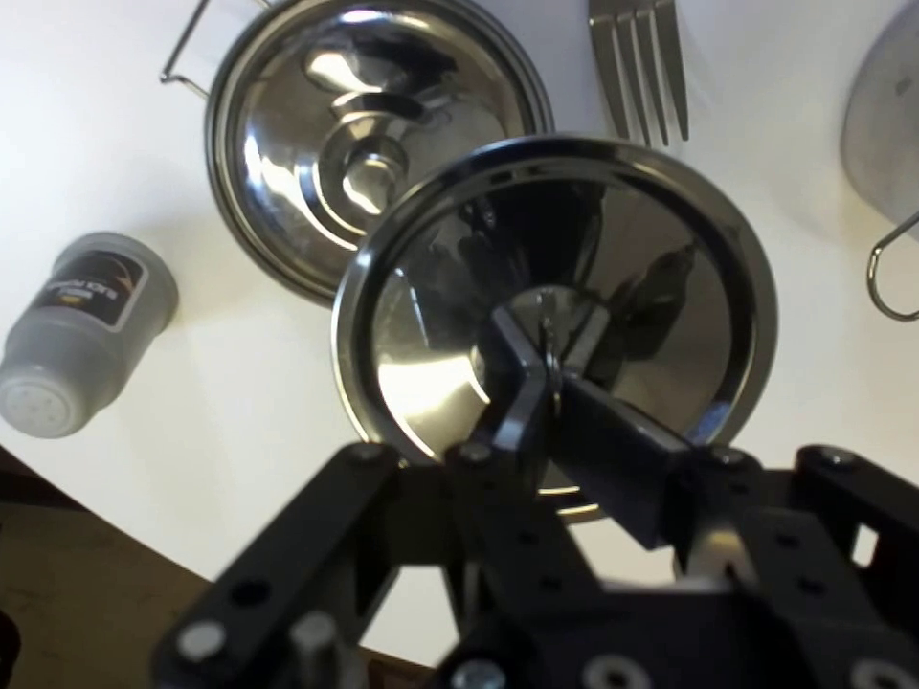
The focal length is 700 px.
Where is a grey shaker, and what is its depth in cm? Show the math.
Location: (87, 325)
Endpoints: (16, 430), (144, 246)
Apparent span = sqrt((144 - 16)^2 + (430 - 246)^2) = 224 px
Physical span ≈ 7.5 cm
Distance = focal length * physical span / apparent span = 700 * 7.5 / 224 = 23.4 cm
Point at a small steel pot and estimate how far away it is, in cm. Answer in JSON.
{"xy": [912, 125], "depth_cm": 19.7}
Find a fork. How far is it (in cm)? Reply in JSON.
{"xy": [669, 57], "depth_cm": 21.2}
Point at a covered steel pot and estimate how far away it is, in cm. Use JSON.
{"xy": [385, 125], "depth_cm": 19.2}
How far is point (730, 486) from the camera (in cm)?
11.7
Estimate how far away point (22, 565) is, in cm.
156.7
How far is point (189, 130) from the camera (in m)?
0.233
